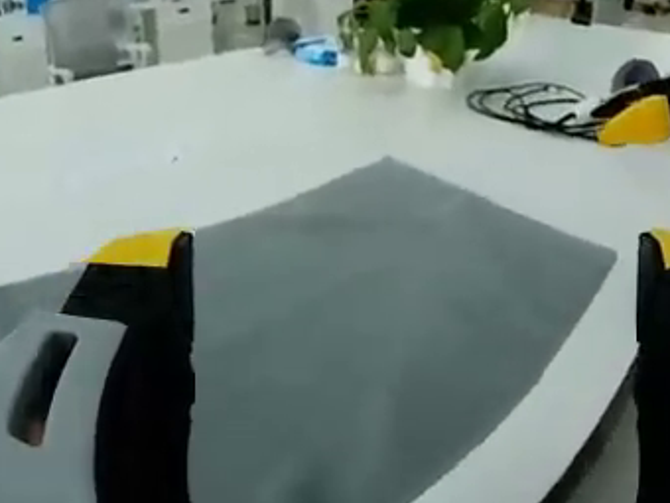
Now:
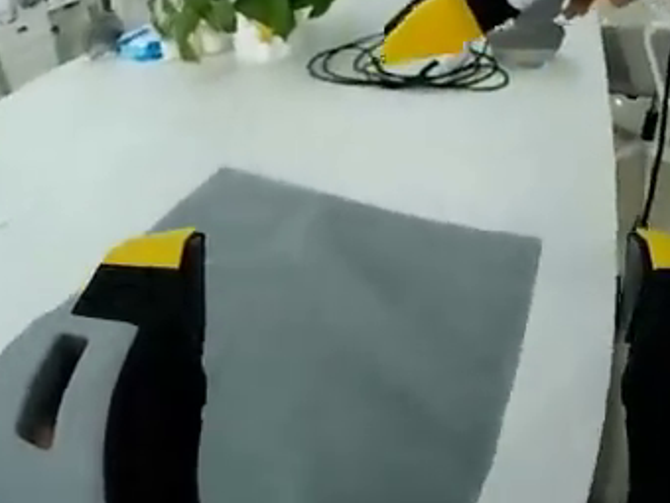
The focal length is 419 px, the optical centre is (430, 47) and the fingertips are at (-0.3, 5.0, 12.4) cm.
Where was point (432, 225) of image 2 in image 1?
[544, 228]
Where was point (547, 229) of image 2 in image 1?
[625, 248]
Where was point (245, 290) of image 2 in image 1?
[390, 246]
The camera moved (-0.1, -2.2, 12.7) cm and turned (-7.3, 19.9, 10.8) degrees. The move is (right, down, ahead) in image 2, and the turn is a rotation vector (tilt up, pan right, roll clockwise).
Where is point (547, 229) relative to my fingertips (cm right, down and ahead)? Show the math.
In image 1: (625, 248)
Lens distortion: too large to triangulate
Depth by eye ≈ 31.5 cm
Right of the camera ≈ 9.8 cm
Down from the camera ≈ 15.1 cm
Offset = (right, down, depth) - fingertips = (9.8, 15.1, 31.5) - (-0.3, 5.0, 12.4) = (10.1, 10.1, 19.1) cm
Would the fingertips close on that exact spot? no
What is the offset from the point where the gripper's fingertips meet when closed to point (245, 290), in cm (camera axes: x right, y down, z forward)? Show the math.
In image 1: (390, 246)
Lens distortion: too large to triangulate
Depth by eye ≈ 25.9 cm
Right of the camera ≈ -14.2 cm
Down from the camera ≈ 18.7 cm
Offset = (right, down, depth) - fingertips = (-14.2, 18.7, 25.9) - (-0.3, 5.0, 12.4) = (-13.9, 13.7, 13.5) cm
Would the fingertips close on that exact spot? no
